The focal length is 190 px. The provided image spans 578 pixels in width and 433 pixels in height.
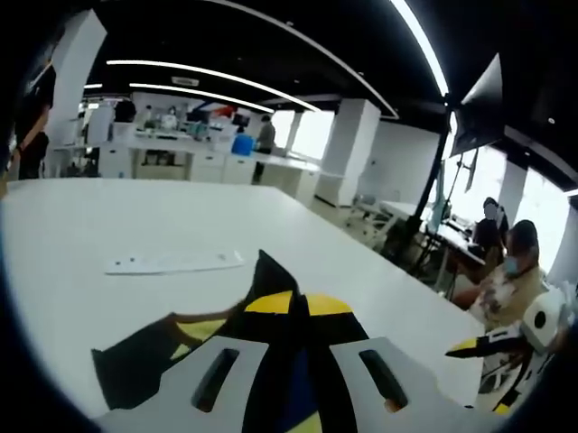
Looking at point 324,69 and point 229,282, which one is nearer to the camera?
point 229,282

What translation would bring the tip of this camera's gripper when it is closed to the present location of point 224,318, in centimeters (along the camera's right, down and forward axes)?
(-10.3, 10.3, 10.9)

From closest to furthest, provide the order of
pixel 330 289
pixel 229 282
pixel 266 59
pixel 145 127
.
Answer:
pixel 229 282 → pixel 330 289 → pixel 266 59 → pixel 145 127

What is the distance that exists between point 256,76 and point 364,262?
5.261m

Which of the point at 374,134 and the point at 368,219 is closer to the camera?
the point at 368,219

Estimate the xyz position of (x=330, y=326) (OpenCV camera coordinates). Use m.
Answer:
(0.014, 0.047, 0.070)

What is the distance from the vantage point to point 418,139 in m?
3.753

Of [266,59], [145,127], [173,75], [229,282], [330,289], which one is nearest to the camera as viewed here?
[229,282]

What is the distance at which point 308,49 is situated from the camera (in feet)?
8.037

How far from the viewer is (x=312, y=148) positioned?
5197 millimetres

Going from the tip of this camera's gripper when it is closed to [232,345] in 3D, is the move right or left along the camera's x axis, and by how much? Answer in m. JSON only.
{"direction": "left", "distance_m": 0.021}

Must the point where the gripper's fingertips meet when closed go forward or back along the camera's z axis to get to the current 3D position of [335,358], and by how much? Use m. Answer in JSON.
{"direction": "back", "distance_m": 0.076}

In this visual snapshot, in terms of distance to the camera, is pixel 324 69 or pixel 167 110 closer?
pixel 324 69

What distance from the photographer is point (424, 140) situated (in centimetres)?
364.0

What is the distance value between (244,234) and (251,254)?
93 millimetres

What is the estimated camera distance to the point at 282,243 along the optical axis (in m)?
0.516

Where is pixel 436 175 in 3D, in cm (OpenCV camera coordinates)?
(54.7, -14.7, 59.9)

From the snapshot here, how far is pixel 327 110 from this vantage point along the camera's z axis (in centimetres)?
495.9

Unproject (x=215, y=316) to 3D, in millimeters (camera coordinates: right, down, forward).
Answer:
(-119, 150, 232)

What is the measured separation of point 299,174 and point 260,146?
189.5 centimetres

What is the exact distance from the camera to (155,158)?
11.383 ft

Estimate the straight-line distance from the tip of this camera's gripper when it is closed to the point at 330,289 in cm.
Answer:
29.0

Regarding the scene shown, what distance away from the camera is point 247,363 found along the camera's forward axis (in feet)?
0.154

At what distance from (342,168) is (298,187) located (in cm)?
159.7

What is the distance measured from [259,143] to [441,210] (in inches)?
163.56

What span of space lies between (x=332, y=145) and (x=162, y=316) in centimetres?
461.2

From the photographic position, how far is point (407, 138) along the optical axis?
3.956 metres
